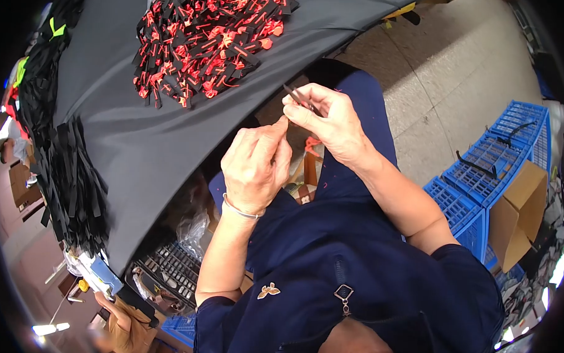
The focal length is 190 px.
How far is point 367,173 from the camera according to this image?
0.783 feet

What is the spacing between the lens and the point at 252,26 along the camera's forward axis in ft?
0.615

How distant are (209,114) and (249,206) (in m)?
0.145

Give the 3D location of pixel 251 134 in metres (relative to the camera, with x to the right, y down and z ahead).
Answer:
(-0.034, -0.047, 0.209)

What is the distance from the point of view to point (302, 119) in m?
0.217

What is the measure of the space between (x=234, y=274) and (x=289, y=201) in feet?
0.677

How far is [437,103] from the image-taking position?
31.54 inches

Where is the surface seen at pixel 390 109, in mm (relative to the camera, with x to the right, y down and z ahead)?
(604, -373, 896)

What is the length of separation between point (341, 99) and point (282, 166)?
11.1 cm

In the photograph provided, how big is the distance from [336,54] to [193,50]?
82.7 cm

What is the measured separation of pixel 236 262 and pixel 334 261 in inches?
5.97

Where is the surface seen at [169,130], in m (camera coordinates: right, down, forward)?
(-0.187, -0.076, 0.270)

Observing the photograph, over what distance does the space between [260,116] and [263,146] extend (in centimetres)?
7.5

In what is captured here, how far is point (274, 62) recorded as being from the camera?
0.733ft

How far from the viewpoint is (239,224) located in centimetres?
25.0

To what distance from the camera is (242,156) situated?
20.5 cm

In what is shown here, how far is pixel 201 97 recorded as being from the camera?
0.253 m

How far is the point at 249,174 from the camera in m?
0.195
